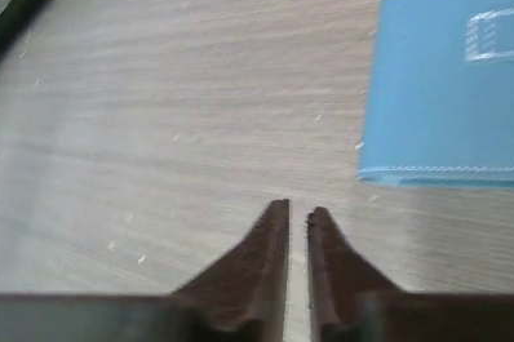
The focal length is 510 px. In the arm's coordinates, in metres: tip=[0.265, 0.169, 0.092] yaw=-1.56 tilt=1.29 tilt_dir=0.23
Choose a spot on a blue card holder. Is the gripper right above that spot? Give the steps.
Blue card holder: at (472, 40)
Going straight down, the gripper lands at: (410, 250)
Gap right in the picture ≈ 0.042 m
Gap up in the picture ≈ 0.071 m
Picture right, in the arm's axes = (cos(yaw), sin(yaw)) = (cos(-1.56), sin(-1.56)) = (0.011, -1.000)
Picture up, in the arm's axes = (-sin(yaw), cos(yaw)) = (1.000, 0.011)
Move = gap right × picture right + gap up × picture up = 0.042 × (0.011, -1.000) + 0.071 × (1.000, 0.011) = (0.071, -0.041) m
Target = tip + move = (0.265, 0.169) + (0.071, -0.041) = (0.336, 0.128) m
Distance to move = √(0.071² + (-0.041)²) = 0.082 m
Lined up (within 0.02 m)? 0.082 ≥ 0.02, so no
